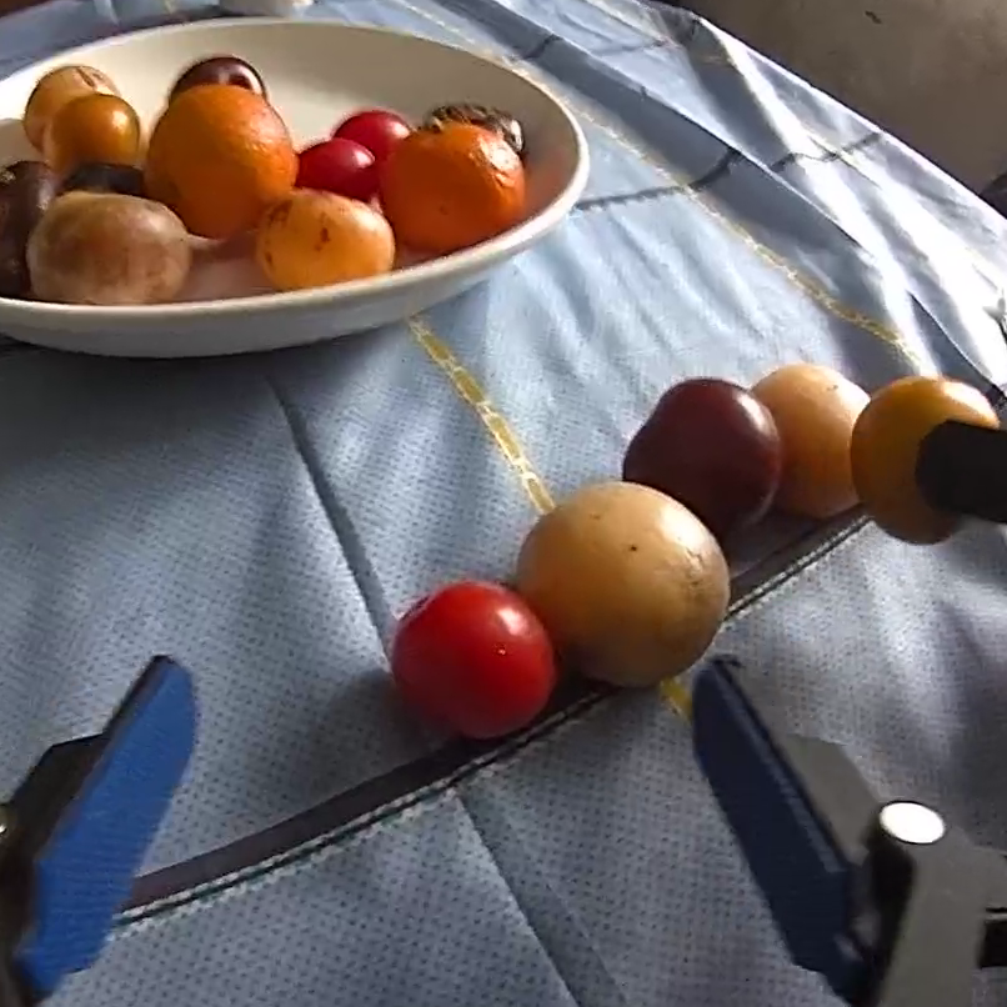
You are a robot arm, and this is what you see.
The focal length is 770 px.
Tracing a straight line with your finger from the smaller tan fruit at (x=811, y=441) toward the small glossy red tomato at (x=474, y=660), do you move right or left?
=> Left
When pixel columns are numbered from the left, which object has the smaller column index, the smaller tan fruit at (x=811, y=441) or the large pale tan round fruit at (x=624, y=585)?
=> The large pale tan round fruit
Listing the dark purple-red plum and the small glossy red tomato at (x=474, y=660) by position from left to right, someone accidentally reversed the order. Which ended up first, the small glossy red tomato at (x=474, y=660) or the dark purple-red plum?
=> The dark purple-red plum
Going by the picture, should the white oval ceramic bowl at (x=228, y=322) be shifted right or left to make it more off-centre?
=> Left
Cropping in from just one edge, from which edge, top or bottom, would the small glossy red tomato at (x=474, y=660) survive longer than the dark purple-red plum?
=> Top
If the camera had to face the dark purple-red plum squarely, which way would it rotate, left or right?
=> Right
